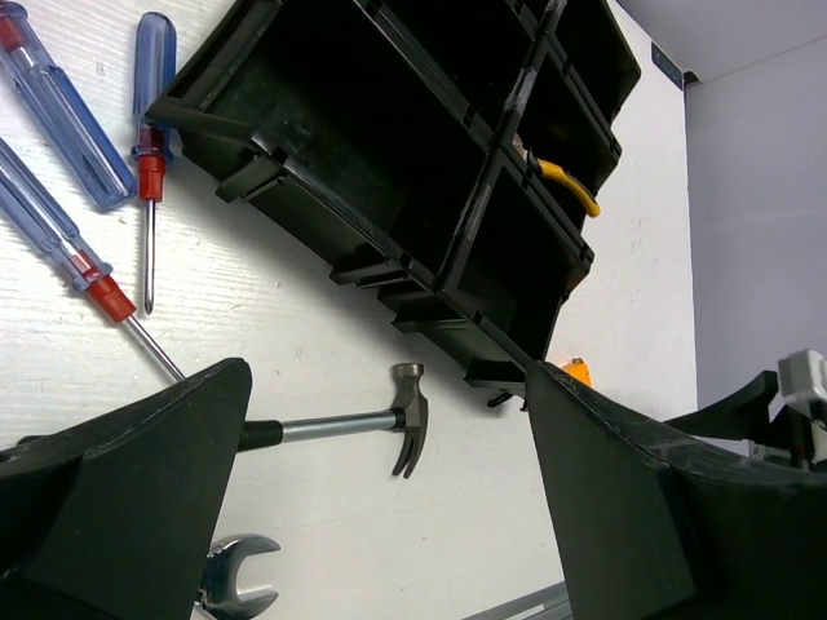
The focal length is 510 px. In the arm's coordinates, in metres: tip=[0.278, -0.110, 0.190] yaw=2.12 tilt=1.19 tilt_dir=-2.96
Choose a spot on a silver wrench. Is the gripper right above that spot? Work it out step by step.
Silver wrench: pixel (221, 572)
Going straight down, the gripper lands at: (182, 383)
Offset right in the image ≈ 0.027 m
Offset up in the image ≈ -0.105 m
Image right, in the arm's axes = (cos(yaw), sin(yaw)) = (cos(2.12), sin(2.12)) = (-0.522, 0.853)
Image up, in the arm's axes = (-sin(yaw), cos(yaw)) = (-0.853, -0.522)
Move = offset right * image right + offset up * image up = 0.027 * (-0.522, 0.853) + (-0.105) * (-0.853, -0.522) = (0.075, 0.078) m
New position = tip + move = (0.278, -0.110) + (0.075, 0.078) = (0.353, -0.032) m
Distance to move = sqrt(0.075^2 + 0.078^2) = 0.108 m
Lined up (within 0.02 m)? 0.108 >= 0.02, so no
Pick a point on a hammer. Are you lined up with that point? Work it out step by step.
Hammer: pixel (411, 415)
Going straight down, the gripper lands at: (182, 383)
Offset right in the image ≈ 0.155 m
Offset up in the image ≈ -0.020 m
Image right, in the arm's axes = (cos(yaw), sin(yaw)) = (cos(2.12), sin(2.12)) = (-0.522, 0.853)
Image up, in the arm's axes = (-sin(yaw), cos(yaw)) = (-0.853, -0.522)
Move = offset right * image right + offset up * image up = 0.155 * (-0.522, 0.853) + (-0.020) * (-0.853, -0.522) = (-0.064, 0.143) m
New position = tip + move = (0.278, -0.110) + (-0.064, 0.143) = (0.214, 0.033) m
Distance to move = sqrt((-0.064)^2 + 0.143^2) = 0.157 m
Lined up (within 0.02 m)? 0.157 >= 0.02, so no
